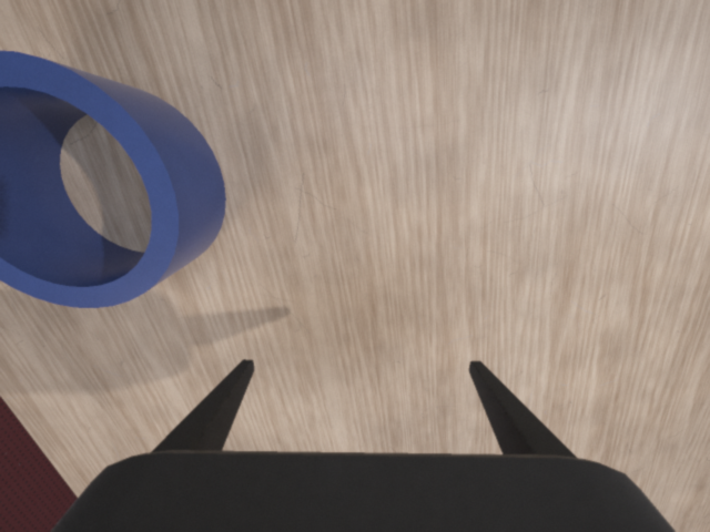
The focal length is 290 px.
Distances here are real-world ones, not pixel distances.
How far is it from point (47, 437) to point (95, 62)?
0.268 m

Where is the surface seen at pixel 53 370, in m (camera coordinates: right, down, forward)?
(-0.208, 0.073, 0.200)

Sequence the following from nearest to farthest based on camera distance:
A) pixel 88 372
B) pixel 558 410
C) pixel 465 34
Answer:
pixel 465 34, pixel 88 372, pixel 558 410

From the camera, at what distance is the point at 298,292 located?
18.2 cm

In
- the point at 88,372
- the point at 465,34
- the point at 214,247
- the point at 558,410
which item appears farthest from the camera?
the point at 558,410

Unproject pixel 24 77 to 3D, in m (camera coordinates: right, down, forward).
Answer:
(-0.112, -0.064, 0.098)

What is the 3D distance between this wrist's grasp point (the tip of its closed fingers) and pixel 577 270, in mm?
158

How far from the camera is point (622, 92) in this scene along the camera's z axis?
0.479 feet

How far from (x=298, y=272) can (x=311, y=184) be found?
0.174ft

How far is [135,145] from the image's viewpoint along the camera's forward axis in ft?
0.350

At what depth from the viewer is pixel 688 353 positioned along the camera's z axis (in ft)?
0.673

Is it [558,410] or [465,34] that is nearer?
[465,34]

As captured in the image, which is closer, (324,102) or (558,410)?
(324,102)

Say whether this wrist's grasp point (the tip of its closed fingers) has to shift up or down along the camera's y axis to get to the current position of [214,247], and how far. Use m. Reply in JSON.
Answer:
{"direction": "up", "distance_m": 0.049}

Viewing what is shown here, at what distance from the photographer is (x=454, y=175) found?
159 mm

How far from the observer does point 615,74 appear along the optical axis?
0.470ft

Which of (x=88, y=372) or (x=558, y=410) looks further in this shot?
(x=558, y=410)

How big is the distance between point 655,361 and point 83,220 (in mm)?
383

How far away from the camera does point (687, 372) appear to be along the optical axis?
0.694 ft

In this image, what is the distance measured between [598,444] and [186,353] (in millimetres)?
328

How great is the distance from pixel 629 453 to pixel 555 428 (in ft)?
0.252

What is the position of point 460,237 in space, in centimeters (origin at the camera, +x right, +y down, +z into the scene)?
(6.3, -1.7, 17.2)

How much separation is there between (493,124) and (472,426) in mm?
214

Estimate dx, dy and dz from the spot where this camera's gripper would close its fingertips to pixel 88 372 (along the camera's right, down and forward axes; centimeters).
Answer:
(-18.8, 3.7, 9.1)

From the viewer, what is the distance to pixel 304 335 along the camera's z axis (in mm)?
194

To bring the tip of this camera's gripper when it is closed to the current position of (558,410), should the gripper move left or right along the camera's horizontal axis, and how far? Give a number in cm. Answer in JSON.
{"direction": "right", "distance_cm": 15.4}

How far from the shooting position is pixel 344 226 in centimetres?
16.8
